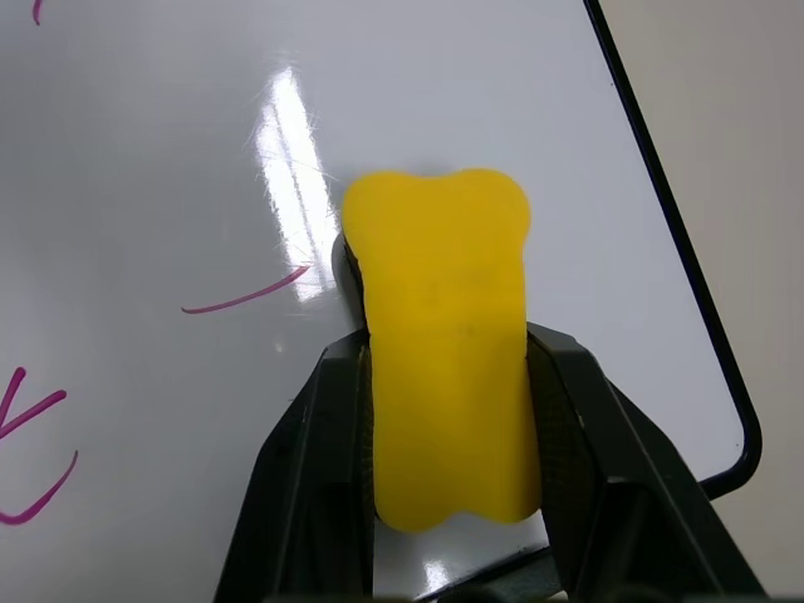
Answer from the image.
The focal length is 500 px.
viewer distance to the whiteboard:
4in
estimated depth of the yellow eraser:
4in
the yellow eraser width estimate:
1in
